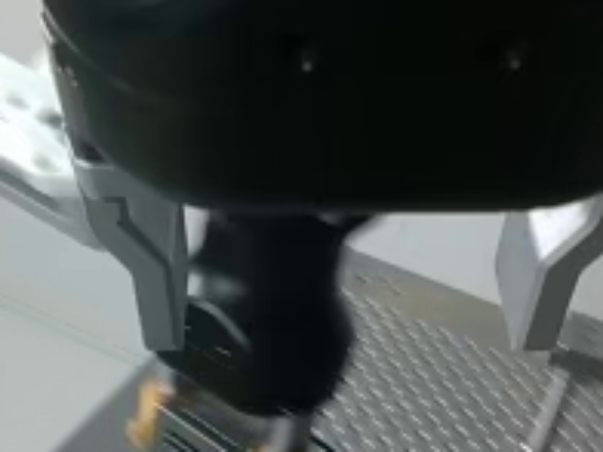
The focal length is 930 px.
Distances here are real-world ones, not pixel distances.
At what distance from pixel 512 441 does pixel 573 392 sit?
84 mm

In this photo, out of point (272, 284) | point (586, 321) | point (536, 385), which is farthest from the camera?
point (536, 385)

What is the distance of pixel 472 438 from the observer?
0.611m

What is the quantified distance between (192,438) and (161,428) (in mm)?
16

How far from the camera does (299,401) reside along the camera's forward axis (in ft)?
1.084

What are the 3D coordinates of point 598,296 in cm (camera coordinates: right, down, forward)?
(36.9, 8.8, 117.2)

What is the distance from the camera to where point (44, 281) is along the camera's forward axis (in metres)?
1.652

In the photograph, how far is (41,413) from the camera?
1.507 metres

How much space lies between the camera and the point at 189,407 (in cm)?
34.7

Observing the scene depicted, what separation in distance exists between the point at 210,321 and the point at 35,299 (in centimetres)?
144.0

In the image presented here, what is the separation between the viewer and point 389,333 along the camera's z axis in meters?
0.696

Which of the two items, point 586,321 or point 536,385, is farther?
point 536,385

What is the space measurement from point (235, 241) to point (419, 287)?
0.464 m

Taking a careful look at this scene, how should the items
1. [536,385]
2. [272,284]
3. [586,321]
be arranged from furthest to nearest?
[536,385] → [586,321] → [272,284]

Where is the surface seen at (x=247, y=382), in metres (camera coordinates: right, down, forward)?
(-0.019, 0.055, 0.322)

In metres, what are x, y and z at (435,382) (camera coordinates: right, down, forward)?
(0.094, 0.110, 0.655)

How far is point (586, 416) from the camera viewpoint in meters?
0.653

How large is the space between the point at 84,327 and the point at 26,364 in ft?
0.398

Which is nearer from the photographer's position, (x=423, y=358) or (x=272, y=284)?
(x=272, y=284)

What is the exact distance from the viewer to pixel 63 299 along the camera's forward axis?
1.652 meters

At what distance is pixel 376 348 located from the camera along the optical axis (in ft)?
2.218
